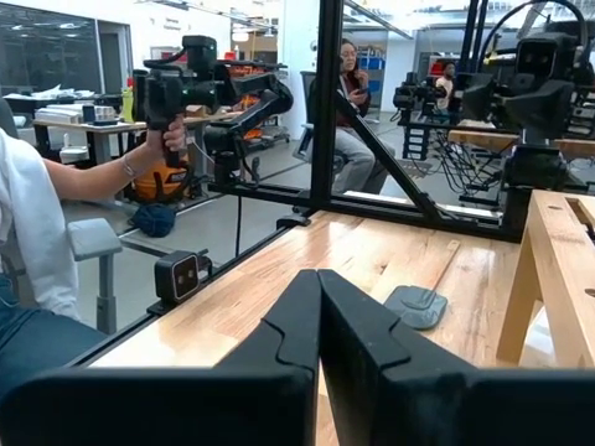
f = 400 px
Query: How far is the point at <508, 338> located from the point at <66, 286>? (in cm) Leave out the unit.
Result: 92.3
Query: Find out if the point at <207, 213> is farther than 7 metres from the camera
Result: No
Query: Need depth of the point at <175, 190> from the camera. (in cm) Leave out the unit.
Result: 352.3
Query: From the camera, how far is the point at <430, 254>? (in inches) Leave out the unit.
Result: 25.0
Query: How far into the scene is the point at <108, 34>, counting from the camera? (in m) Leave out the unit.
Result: 4.482
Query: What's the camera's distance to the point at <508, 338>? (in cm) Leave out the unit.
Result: 37.4
